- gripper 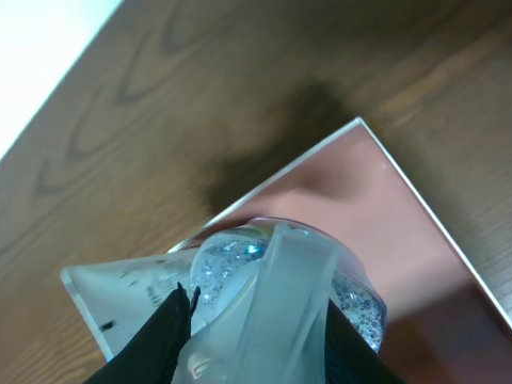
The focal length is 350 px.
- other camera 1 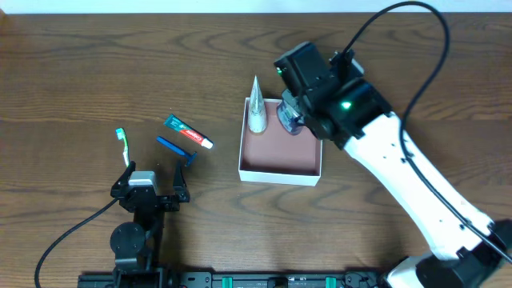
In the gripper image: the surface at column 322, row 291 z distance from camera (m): 0.087
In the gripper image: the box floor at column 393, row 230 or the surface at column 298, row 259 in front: surface at column 298, row 259
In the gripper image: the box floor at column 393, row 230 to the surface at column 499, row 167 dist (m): 0.096
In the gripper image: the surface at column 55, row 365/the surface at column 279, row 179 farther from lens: surface at column 55, row 365
